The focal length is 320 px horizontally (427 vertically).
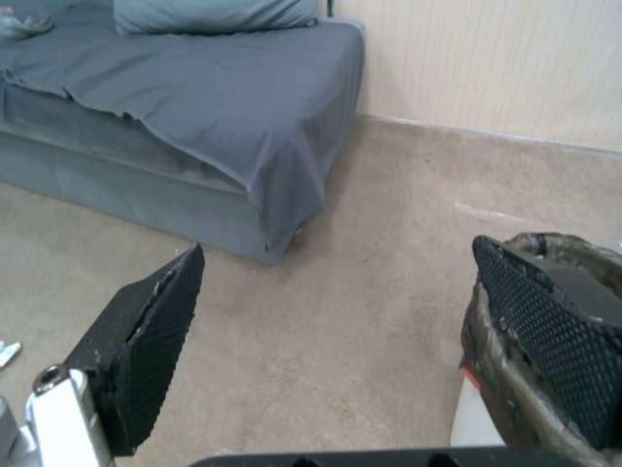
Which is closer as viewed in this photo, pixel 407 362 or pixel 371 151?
pixel 407 362

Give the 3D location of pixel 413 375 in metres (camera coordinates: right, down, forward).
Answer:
(0.192, 0.191, 0.591)

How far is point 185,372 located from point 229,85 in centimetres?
46.3

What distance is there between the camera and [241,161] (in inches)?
22.92

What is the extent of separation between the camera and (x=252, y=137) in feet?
1.91

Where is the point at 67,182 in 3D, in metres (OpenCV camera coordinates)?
(-0.709, -0.123, 0.922)

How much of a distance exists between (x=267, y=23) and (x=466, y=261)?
0.81 m

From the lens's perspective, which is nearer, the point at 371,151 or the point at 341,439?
the point at 341,439

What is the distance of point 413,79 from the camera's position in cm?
119.9

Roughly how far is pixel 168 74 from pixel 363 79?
764mm

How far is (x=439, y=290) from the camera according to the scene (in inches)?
28.18

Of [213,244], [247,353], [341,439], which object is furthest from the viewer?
[213,244]

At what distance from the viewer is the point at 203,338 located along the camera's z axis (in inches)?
25.60

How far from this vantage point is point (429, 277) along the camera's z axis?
29.24 inches

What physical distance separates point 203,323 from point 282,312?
0.17 metres

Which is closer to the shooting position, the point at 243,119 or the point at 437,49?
the point at 243,119

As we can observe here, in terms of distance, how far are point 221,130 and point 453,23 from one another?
0.90 metres

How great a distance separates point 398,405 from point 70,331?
26.16 inches

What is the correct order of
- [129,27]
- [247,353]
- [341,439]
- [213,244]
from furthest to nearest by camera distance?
[129,27]
[213,244]
[247,353]
[341,439]

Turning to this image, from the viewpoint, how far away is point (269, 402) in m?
0.56

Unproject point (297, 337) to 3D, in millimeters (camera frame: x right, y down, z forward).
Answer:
(-25, 152, 652)

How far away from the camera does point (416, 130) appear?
4.031ft

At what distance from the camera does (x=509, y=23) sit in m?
1.02
